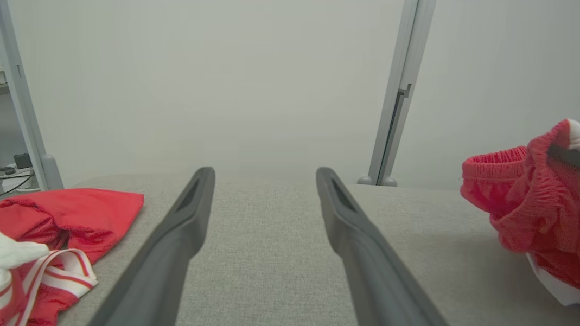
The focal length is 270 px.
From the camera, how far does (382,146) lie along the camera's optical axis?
749 mm

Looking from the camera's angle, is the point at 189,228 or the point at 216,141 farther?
the point at 216,141

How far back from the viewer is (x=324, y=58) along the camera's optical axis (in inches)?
25.51

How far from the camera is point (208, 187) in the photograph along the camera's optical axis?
0.09m

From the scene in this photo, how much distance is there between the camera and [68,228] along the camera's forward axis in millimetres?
262

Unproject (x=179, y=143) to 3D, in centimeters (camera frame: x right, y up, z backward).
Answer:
(-31.7, 5.6, -74.3)

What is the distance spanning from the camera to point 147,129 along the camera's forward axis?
724mm

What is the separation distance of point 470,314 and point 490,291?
4.5 centimetres

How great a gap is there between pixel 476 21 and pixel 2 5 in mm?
1162

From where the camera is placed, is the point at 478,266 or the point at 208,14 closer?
the point at 478,266

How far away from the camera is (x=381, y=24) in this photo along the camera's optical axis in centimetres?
61.8

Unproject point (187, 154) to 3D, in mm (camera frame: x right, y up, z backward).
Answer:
(-297, 23, -758)

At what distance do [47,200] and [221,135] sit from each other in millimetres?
482

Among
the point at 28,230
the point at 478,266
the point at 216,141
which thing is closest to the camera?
the point at 28,230

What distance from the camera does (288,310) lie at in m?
0.23

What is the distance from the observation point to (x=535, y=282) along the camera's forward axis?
28.1 centimetres

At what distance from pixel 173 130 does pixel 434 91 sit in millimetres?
695
